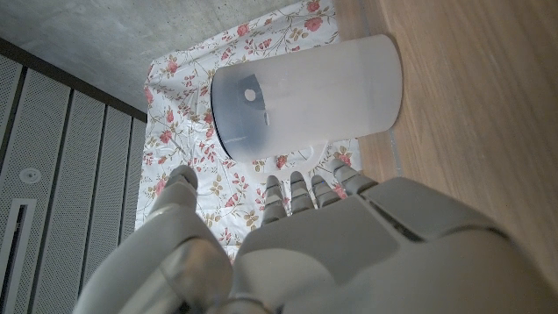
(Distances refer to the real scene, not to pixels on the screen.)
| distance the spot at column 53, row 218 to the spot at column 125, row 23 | 1.030 metres |
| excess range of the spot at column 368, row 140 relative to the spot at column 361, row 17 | 0.072 metres |
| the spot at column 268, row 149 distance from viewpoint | 0.316 metres |
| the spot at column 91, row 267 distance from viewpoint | 1.144 metres |
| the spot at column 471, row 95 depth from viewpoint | 0.155 metres |
